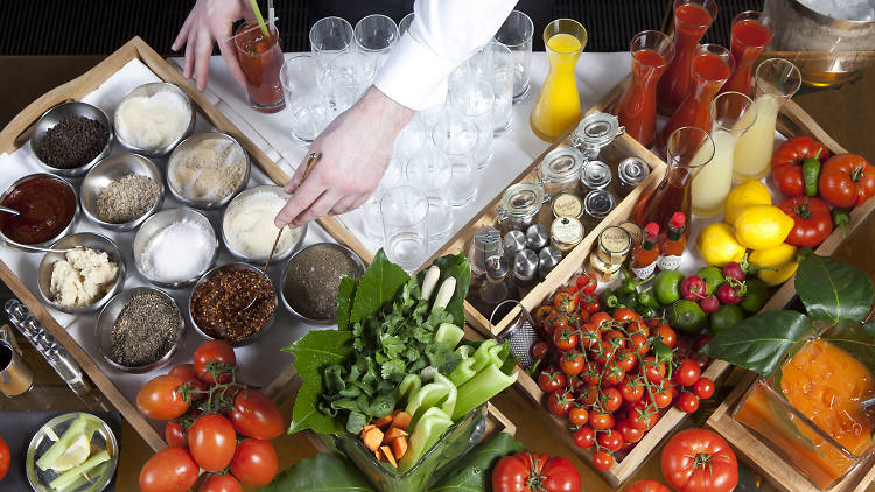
width across the stainless steel bowl at pixel [113, 316] (metres)	0.11
camera-to-chili flake in bowl at pixel [232, 303] distance (metres)	1.41
the chili flake in bowl at pixel [232, 303] est. width (metres)	0.11
the glass carafe at pixel [725, 142] distance from viewpoint (metres)	1.43
